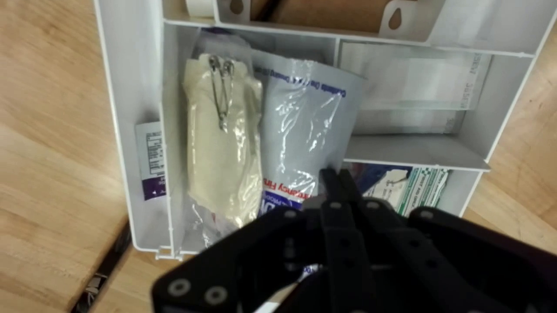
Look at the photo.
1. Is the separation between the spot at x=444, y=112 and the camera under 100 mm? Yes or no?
no
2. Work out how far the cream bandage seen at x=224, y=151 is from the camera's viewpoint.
184 mm
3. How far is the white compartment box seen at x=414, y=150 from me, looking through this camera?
198 mm
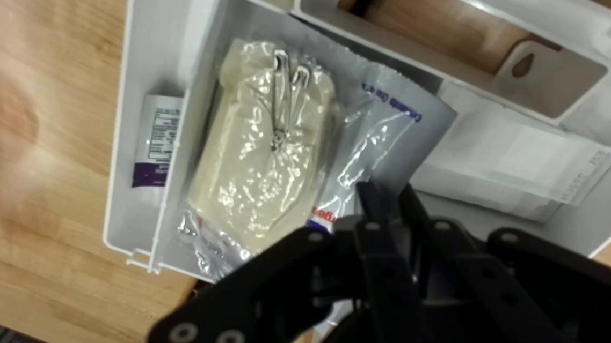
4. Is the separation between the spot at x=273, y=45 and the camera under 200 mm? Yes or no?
yes
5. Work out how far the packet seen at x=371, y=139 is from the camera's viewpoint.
148 mm
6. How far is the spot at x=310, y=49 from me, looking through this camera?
146 mm
